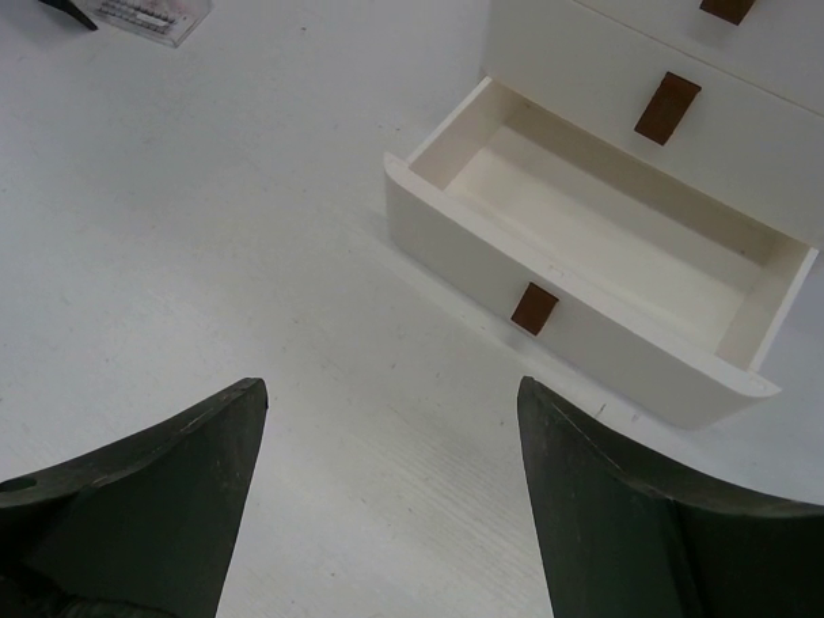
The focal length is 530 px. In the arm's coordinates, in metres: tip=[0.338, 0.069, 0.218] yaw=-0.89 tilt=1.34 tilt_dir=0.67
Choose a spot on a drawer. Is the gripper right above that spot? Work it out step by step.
Drawer: pixel (676, 288)
Spot straight below the gripper: (396, 502)
Gap right in the picture ≈ 0.200 m
Gap up in the picture ≈ 0.149 m
Picture right, in the arm's axes = (cos(yaw), sin(yaw)) = (cos(-0.89), sin(-0.89)) = (0.629, -0.777)
Picture up, in the arm's axes = (-sin(yaw), cos(yaw)) = (0.777, 0.629)
Move = gap right × picture right + gap up × picture up = 0.200 × (0.629, -0.777) + 0.149 × (0.777, 0.629) = (0.242, -0.062) m
Goal = tip + move = (0.338, 0.069) + (0.242, -0.062) = (0.580, 0.007) m
Distance to move = √(0.242² + (-0.062)²) = 0.250 m
Lined up (within 0.02 m)? 0.250 ≥ 0.02, so no
